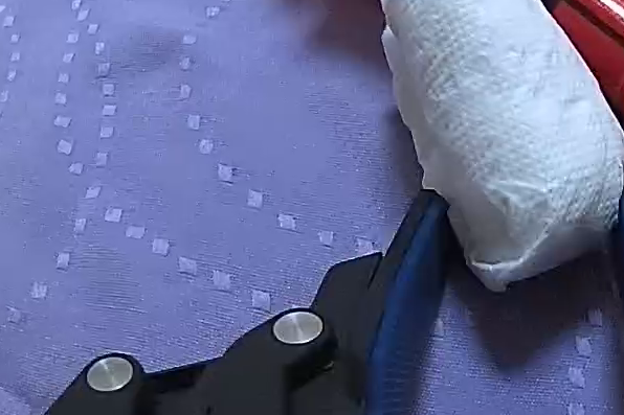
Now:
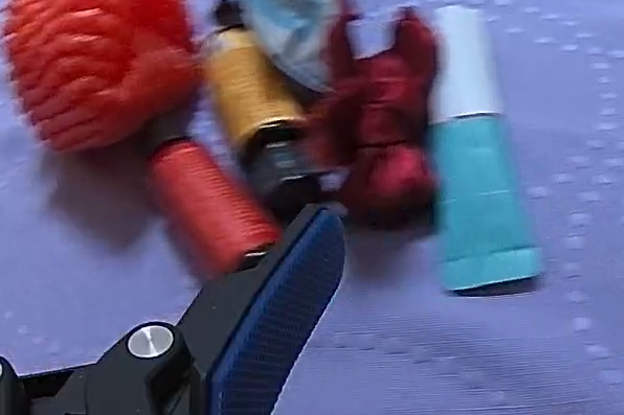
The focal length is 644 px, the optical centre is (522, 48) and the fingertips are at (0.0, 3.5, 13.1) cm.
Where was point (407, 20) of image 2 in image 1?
out of view
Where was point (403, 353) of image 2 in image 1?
out of view
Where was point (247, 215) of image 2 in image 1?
out of view
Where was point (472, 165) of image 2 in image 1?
out of view
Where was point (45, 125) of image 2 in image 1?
out of view
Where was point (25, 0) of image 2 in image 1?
out of view
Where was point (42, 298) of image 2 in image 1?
[324, 175]
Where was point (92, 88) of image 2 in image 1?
out of view
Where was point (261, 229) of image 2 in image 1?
out of view
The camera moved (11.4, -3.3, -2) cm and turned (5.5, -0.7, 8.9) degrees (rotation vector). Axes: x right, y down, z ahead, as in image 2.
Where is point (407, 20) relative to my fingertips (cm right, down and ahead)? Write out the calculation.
Same point in image 1: out of view, so can't triangulate
Depth by eye ≈ 19.1 cm
Right of the camera = (x − centre x) × depth ÷ focal length = (407 − 522) × 19.1 ÷ 644 = -3.4 cm
Down from the camera = (y − centre y) × depth ÷ focal length = (20 − 48) × 19.1 ÷ 644 = -0.8 cm
Offset = (right, down, depth) − fingertips = (-3.4, -0.8, 19.1) − (0.0, 3.5, 13.1) = (-3.4, -4.3, 6.0) cm
Between the fingers? no
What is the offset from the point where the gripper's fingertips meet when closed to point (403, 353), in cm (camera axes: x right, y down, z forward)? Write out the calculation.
Same point in image 1: out of view, so can't triangulate
Depth by eye ≈ 14.1 cm
Right of the camera ≈ -2.9 cm
Down from the camera ≈ 7.4 cm
Offset = (right, down, depth) − fingertips = (-2.9, 7.4, 14.1) − (0.0, 3.5, 13.1) = (-2.9, 3.9, 1.0) cm
Between the fingers? no
